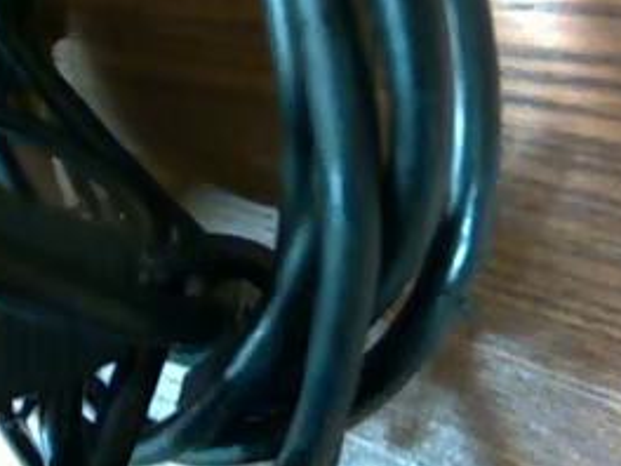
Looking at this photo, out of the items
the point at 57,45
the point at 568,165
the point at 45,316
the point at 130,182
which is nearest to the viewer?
the point at 45,316

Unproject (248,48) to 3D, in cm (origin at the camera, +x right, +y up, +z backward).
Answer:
(-1.1, 3.1, -12.7)

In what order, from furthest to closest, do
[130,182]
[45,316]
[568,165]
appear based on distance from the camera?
[130,182]
[568,165]
[45,316]

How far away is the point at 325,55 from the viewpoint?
0.266ft

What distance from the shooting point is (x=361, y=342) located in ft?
0.297

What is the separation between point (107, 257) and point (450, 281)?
0.135ft

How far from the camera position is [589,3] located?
0.101 m

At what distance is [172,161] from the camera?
0.141 meters

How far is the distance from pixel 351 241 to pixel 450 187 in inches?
0.56

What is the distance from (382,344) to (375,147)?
3.1 cm

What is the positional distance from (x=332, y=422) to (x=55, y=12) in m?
0.103

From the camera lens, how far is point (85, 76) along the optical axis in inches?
5.84

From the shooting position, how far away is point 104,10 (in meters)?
0.142

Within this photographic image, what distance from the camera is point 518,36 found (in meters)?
0.106

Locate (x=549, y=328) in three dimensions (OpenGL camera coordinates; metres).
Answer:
(0.031, -0.013, -0.112)

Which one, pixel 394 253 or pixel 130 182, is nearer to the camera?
pixel 394 253

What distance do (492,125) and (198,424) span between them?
54 millimetres

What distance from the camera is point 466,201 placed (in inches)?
3.66

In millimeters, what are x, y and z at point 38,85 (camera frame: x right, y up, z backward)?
(-50, 27, -135)

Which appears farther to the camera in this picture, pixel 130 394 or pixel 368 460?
pixel 368 460

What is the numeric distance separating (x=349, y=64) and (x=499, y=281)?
46 millimetres

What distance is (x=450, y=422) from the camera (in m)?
0.123

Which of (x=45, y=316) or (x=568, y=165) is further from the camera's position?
(x=568, y=165)
